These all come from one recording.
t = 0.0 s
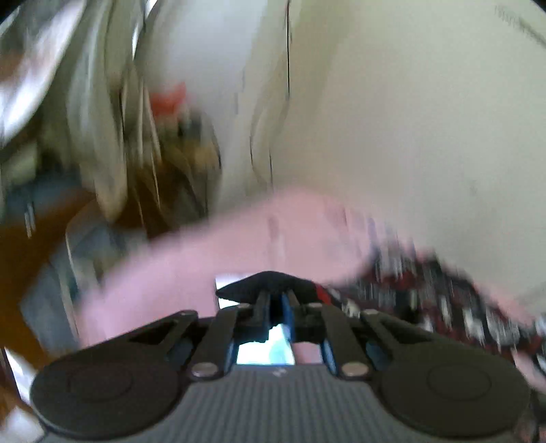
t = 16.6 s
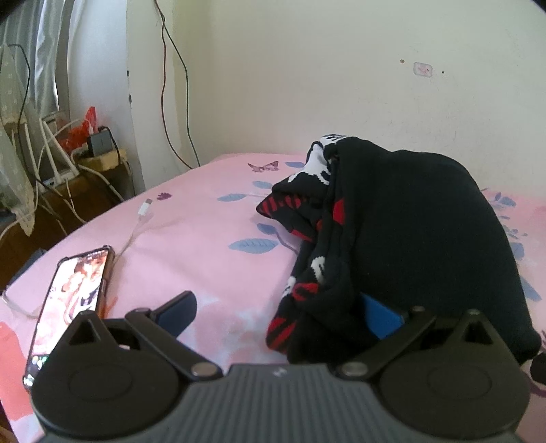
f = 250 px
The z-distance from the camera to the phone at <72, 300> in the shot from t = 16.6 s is 16.3 cm.
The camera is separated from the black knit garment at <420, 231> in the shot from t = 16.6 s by 16.8 cm.
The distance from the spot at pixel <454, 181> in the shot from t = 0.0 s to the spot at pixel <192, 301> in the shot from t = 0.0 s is 59.2 cm.
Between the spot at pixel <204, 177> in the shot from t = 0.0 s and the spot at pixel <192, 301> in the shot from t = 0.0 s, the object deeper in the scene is the spot at pixel <204, 177> in the shot from t = 0.0 s.
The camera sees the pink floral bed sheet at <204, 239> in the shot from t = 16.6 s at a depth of 26.0 cm.
